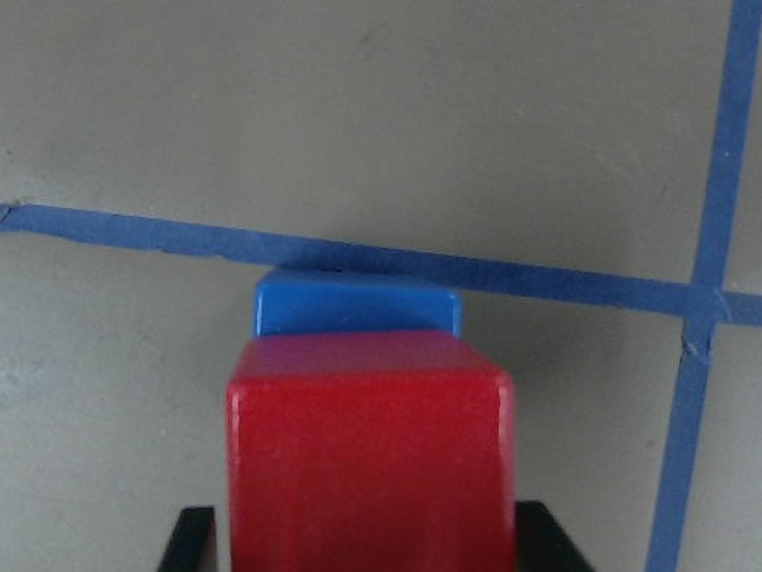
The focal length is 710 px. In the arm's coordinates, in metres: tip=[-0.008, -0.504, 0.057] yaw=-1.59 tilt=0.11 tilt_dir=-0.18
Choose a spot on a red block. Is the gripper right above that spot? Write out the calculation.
Red block: pixel (374, 525)
Where the gripper would land: (359, 537)
Error right in the picture ≈ 0.000 m
Error up in the picture ≈ 0.014 m
Picture right, in the arm's axes = (cos(yaw), sin(yaw)) = (cos(-1.59), sin(-1.59)) = (-0.019, -1.000)
Picture up, in the arm's axes = (-sin(yaw), cos(yaw)) = (1.000, -0.019)
Move = error right × picture right + error up × picture up = 0.000 × (-0.019, -1.000) + 0.014 × (1.000, -0.019) = (0.014, 0.000) m
Goal = tip + move = (-0.008, -0.504) + (0.014, 0.000) = (0.006, -0.504) m
Length of the move = √(0.014² + 0.000²) = 0.014 m
Lined up (within 0.02 m)? 0.014 < 0.02, so yes
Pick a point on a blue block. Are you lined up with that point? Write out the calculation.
Blue block: pixel (299, 303)
Where the gripper would land: (359, 537)
Error right in the picture ≈ -0.013 m
Error up in the picture ≈ 0.053 m
Picture right, in the arm's axes = (cos(yaw), sin(yaw)) = (cos(-1.59), sin(-1.59)) = (-0.019, -1.000)
Picture up, in the arm's axes = (-sin(yaw), cos(yaw)) = (1.000, -0.019)
Move = error right × picture right + error up × picture up = -0.013 × (-0.019, -1.000) + 0.053 × (1.000, -0.019) = (0.053, 0.012) m
Goal = tip + move = (-0.008, -0.504) + (0.053, 0.012) = (0.045, -0.492) m
Length of the move = √(0.053² + 0.012²) = 0.054 m
Lined up (within 0.02 m)? 0.054 ≥ 0.02, so no
